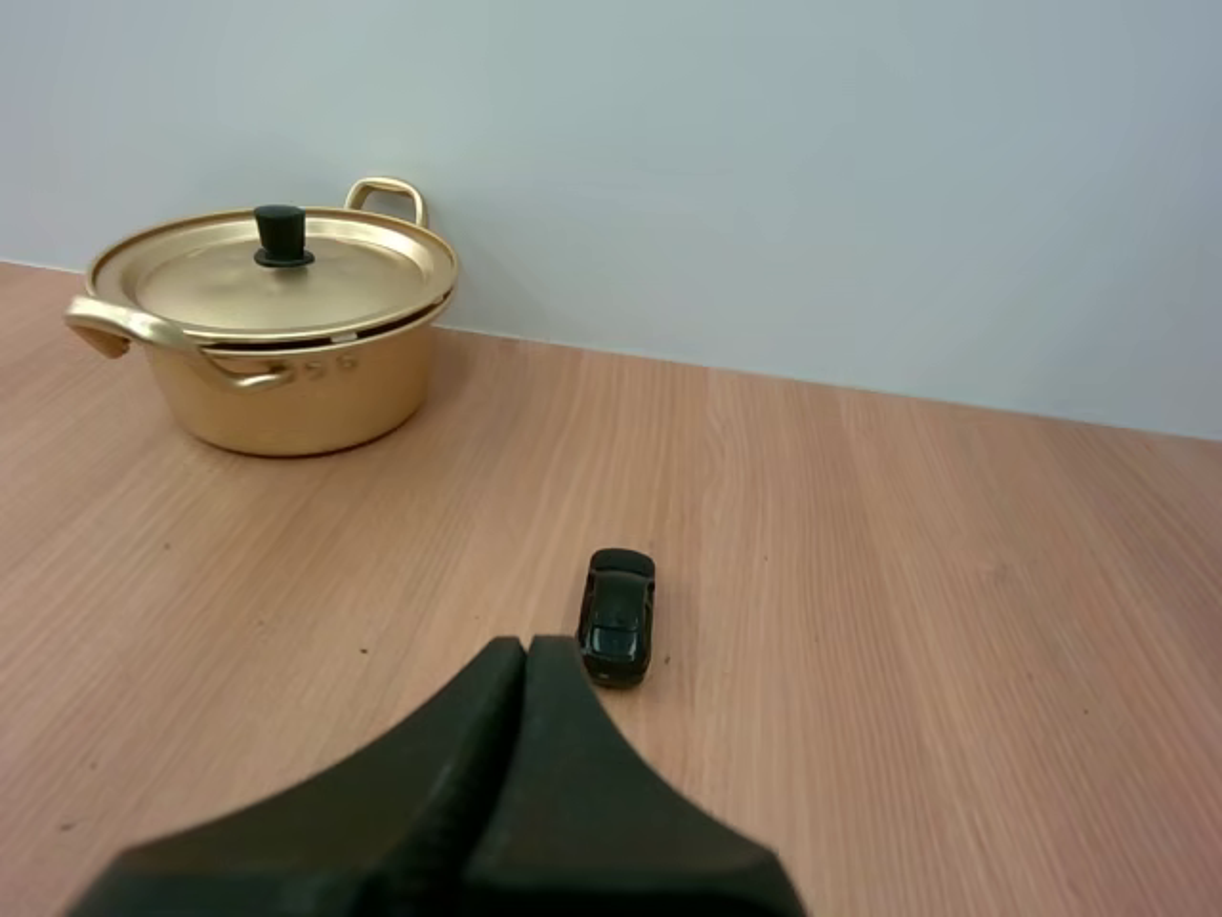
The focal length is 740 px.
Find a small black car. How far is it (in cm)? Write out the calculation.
Pixel: (617, 606)
Edges: (580, 615), (652, 619)
Size in the image = √((652 - 580)² + (619 - 615)²) = 72 px
Real size ≈ 2.6 cm
Depth = focal length · real size / size in the image = 740 · 2.6 / 72 = 26.7 cm
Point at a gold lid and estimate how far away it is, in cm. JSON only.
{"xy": [379, 268], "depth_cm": 37.6}
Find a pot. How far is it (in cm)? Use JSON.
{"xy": [281, 319], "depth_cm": 31.7}
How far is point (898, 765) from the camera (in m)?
0.253
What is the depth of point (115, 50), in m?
0.416
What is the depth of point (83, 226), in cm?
48.3
